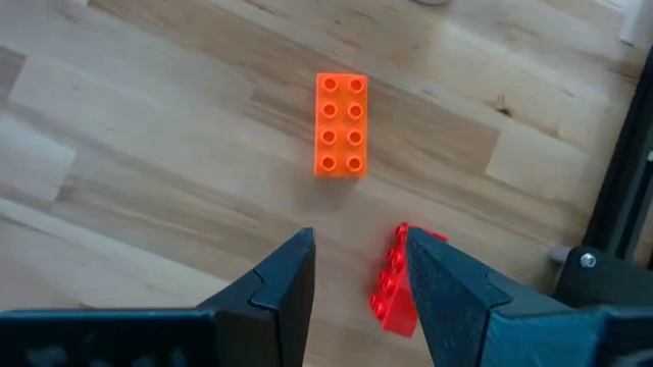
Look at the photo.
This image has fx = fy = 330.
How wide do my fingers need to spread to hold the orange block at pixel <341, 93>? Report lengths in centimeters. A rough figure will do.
3 centimeters

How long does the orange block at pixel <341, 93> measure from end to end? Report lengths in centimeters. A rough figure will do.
6 centimeters

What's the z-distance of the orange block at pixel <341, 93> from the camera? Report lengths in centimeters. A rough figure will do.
21 centimeters

